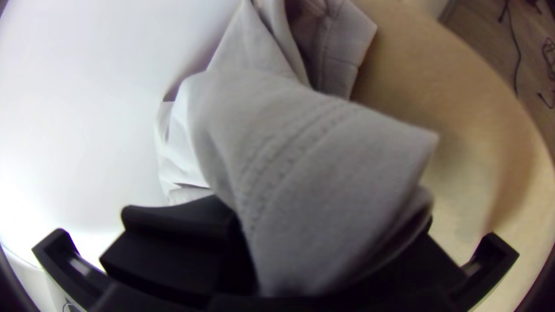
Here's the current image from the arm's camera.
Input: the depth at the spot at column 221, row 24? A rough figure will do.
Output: 22 cm.
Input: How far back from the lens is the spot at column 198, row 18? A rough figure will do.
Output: 20 cm.
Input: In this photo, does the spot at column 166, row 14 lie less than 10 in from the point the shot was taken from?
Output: Yes.
